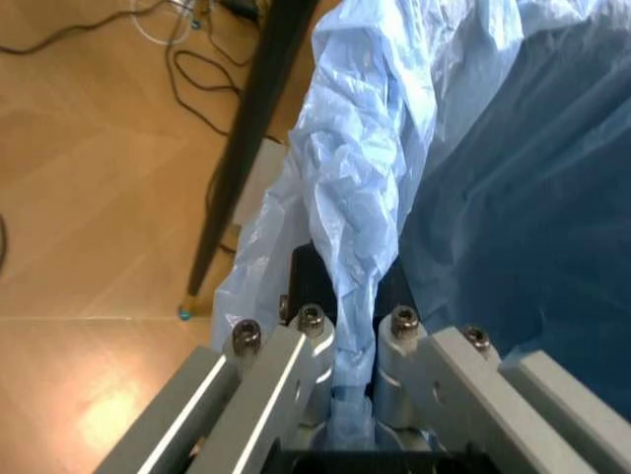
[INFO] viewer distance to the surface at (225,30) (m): 1.14
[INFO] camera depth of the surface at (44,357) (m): 0.64
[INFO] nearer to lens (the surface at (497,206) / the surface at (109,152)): surface at (497,206)
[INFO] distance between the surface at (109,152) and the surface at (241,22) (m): 0.62
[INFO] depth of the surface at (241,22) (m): 1.19
